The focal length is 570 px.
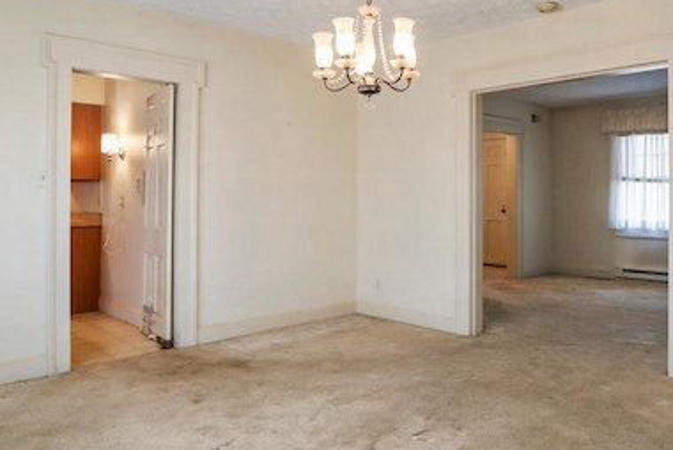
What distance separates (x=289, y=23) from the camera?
4682 millimetres

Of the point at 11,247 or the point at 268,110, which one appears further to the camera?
the point at 268,110

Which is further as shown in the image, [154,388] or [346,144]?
[346,144]

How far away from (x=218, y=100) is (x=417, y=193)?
1972 mm

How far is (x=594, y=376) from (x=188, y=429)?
102 inches

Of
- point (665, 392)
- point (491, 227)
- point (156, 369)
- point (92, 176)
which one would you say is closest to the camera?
point (665, 392)

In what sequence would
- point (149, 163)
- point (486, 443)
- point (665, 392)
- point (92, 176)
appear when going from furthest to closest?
point (92, 176) > point (149, 163) > point (665, 392) > point (486, 443)

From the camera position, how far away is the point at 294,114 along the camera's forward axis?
213 inches

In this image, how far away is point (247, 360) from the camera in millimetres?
4430

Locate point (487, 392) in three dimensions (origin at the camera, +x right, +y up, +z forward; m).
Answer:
(0.96, -1.05, 3.58)

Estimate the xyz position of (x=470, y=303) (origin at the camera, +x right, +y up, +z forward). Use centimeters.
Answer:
(118, -69, 499)

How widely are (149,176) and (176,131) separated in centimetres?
61

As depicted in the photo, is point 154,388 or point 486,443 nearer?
point 486,443

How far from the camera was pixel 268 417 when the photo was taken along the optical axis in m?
3.31

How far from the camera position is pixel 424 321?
5.37 m

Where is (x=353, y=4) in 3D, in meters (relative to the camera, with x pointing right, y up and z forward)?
(0.13, 1.63, 4.16)

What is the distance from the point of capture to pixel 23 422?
3.37 metres

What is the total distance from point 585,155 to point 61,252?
731 centimetres

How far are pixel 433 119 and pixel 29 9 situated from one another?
3.22 meters

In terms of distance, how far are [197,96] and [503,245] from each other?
601 cm

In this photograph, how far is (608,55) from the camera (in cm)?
392

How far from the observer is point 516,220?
8.35 meters

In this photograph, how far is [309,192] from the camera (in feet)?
18.3
